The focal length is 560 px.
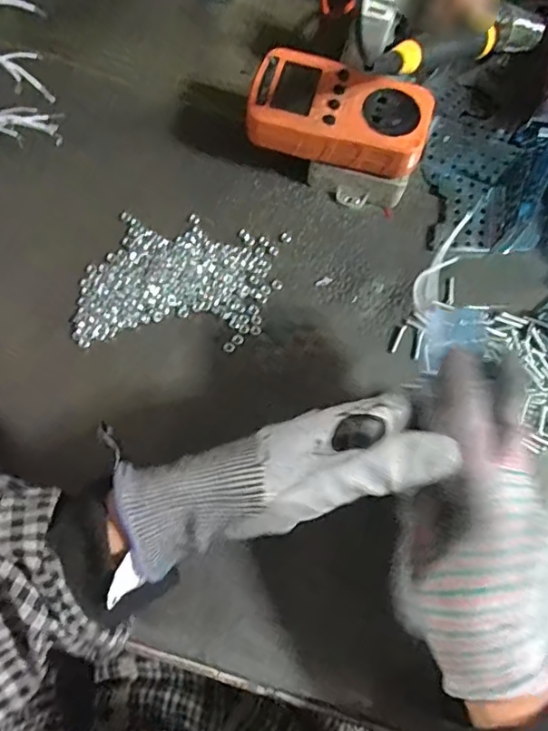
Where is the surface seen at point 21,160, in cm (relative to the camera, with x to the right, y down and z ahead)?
(-19.6, -15.9, 43.2)

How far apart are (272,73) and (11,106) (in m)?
0.19

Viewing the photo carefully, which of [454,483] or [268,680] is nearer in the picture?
[454,483]

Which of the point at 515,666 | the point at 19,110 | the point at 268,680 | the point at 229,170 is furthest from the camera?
the point at 229,170

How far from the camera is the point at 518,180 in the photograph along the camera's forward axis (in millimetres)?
446

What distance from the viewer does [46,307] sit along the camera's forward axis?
41.0 cm

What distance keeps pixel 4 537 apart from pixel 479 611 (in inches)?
8.86

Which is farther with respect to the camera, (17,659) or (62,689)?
(62,689)

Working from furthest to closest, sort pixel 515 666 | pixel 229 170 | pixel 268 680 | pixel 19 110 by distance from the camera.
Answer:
pixel 229 170, pixel 19 110, pixel 268 680, pixel 515 666

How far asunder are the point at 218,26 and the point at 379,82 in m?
0.18

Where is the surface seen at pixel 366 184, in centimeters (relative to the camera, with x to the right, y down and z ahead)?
(7.2, -14.1, 43.4)

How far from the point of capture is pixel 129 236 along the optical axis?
0.42 meters

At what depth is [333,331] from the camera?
16.46 inches

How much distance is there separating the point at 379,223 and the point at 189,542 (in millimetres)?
294

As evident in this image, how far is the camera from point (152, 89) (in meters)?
0.47

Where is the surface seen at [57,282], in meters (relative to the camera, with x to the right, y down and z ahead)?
(-0.160, -0.062, 0.414)

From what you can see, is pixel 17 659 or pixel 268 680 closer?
pixel 17 659

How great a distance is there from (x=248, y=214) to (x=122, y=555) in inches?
10.88

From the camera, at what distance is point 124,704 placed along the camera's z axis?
1.292 ft

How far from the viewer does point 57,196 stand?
42.9 cm

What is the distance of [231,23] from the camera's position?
1.625ft

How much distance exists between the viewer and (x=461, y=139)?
0.46 m

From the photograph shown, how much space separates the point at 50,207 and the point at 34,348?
0.369 ft
